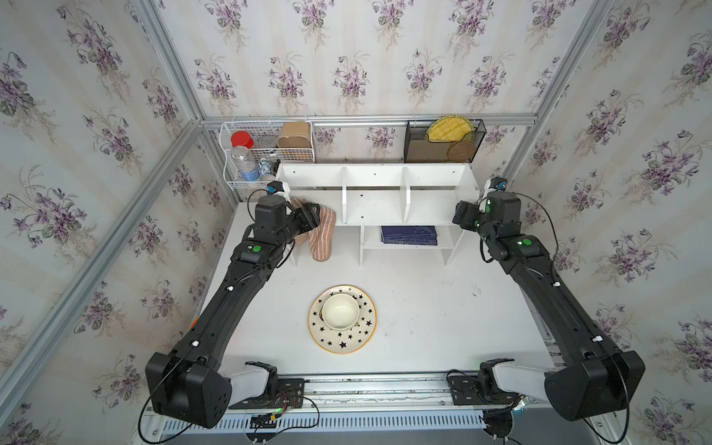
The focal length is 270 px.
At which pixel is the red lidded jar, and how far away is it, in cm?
(241, 138), 93.4 cm
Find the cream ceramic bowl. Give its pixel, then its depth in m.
(340, 311), 0.872 m
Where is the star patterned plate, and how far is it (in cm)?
(355, 339), 82.4 cm
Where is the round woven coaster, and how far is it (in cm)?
(463, 151), 98.9 cm
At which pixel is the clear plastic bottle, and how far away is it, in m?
(247, 168), 0.924 m
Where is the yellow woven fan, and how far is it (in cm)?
(450, 128), 96.0 cm
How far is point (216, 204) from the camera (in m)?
1.103
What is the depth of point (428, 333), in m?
0.860
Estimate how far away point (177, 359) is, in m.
0.397
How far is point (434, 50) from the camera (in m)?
0.835
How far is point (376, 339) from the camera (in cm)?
84.3
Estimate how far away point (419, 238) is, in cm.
92.0
